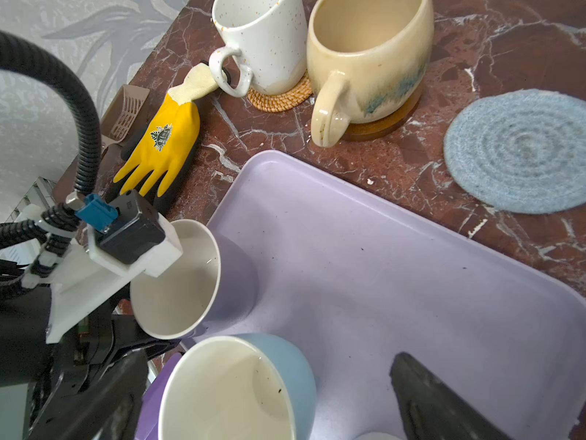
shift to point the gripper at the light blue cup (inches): left 0.9; down 4.8
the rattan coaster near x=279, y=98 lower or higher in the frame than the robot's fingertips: higher
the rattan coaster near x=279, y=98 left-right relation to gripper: right
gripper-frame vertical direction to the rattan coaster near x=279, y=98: up
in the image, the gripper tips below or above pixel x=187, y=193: below
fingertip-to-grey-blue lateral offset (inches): right 8.5
